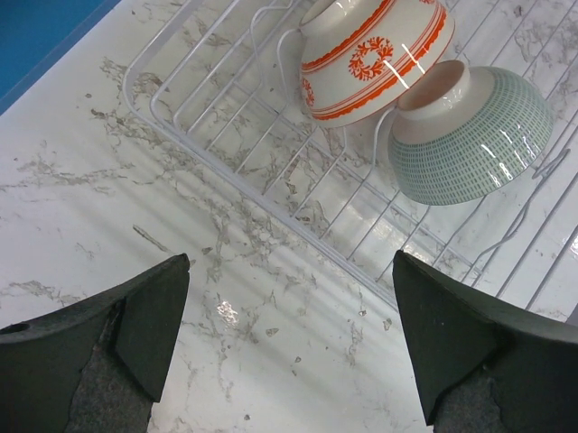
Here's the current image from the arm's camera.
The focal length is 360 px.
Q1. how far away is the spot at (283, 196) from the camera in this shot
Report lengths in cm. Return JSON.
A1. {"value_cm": 31.6}

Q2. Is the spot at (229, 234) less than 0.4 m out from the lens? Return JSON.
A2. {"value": true}

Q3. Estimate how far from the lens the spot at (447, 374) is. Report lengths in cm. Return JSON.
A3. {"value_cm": 9.7}

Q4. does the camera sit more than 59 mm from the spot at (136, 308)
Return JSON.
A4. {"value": true}

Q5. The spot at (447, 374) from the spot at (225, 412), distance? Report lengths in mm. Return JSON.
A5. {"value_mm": 256}

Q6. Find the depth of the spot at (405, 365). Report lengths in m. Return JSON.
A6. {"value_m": 0.318}

